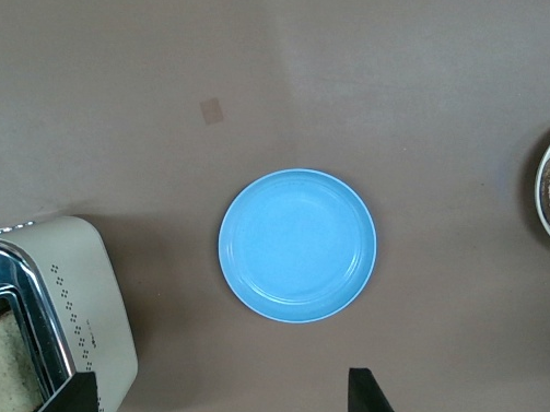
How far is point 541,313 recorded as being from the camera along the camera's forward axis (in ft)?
1.911

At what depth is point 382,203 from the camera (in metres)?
0.557

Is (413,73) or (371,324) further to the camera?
(371,324)

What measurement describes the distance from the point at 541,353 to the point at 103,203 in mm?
626

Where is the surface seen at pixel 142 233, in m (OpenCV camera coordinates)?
(-0.174, 0.036, 0.548)

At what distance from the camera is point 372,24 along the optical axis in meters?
0.530

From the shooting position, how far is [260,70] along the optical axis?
20.89 inches

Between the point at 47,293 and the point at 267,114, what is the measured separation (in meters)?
0.323

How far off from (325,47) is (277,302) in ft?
1.078

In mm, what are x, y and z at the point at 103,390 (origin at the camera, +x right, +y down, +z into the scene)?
(-183, 197, 434)

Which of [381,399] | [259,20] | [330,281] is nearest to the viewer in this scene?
[381,399]

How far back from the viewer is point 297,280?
1.827 ft

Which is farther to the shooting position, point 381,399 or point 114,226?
point 114,226

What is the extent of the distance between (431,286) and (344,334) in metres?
0.132

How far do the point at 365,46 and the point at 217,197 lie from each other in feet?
0.864

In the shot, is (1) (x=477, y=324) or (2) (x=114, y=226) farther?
(1) (x=477, y=324)

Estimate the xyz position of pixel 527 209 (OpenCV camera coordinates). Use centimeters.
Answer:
(32.8, 0.5, 56.5)

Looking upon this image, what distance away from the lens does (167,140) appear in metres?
0.536

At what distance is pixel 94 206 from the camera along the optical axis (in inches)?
21.30

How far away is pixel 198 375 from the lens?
57.5 cm

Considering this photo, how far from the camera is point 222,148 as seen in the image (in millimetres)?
540

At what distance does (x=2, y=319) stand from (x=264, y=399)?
0.356 metres

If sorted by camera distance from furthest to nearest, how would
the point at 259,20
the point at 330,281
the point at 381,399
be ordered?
the point at 330,281 > the point at 259,20 > the point at 381,399
